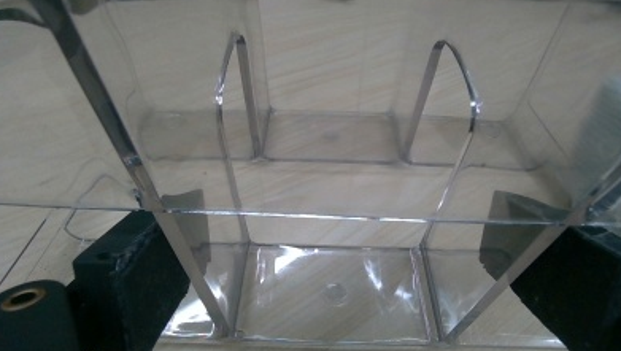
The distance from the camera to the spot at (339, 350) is 13.0 centimeters.
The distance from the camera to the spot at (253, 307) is 13.4 centimeters.
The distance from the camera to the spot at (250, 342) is 12.2 centimeters.
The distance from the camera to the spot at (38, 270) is 15.2 centimeters.
